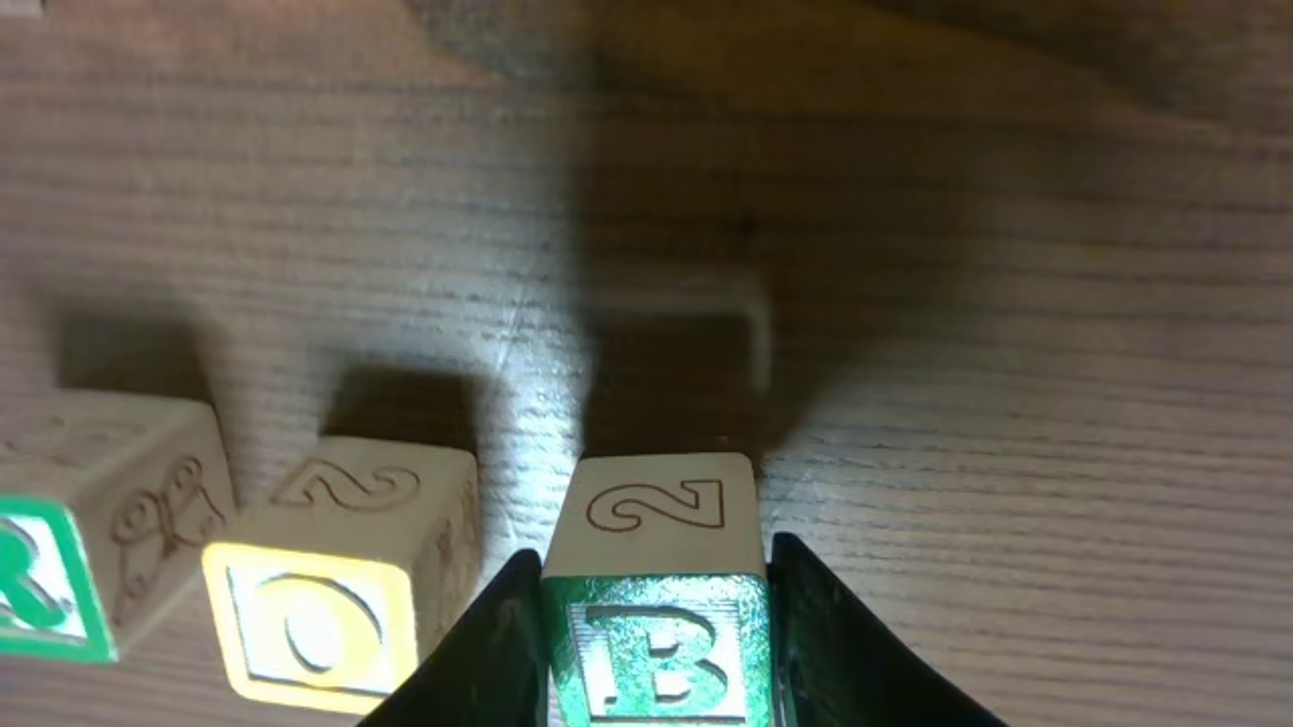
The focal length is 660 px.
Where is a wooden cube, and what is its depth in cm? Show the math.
Location: (653, 572)
Endpoints: (544, 595), (766, 589)
Apparent span = √((766 − 544)² + (595 − 589)²) = 222 px
Real span ≈ 2.8 cm
Depth = focal length × real span / apparent span = 660 × 2.8 / 222 = 8.3 cm
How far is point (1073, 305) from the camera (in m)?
0.096
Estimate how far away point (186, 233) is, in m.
0.103
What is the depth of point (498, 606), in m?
0.076
